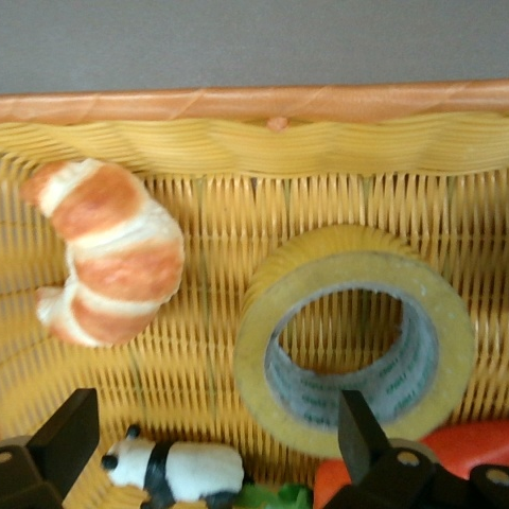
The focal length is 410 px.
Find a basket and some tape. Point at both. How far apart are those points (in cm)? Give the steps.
Basket: pixel (456, 169), depth ≈ 19.9 cm
Tape: pixel (411, 387), depth ≈ 20.6 cm
Gap in the image plane ≈ 11.0 cm
Depth gap = 20.6 - 19.9 = 0.7 cm
Straight-line distance = √(gap in the image plane² + depth gap²) = √(11.0² + 0.7²) = 11.0 cm
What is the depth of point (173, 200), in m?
0.225
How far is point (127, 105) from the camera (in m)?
0.155
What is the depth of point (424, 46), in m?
0.193
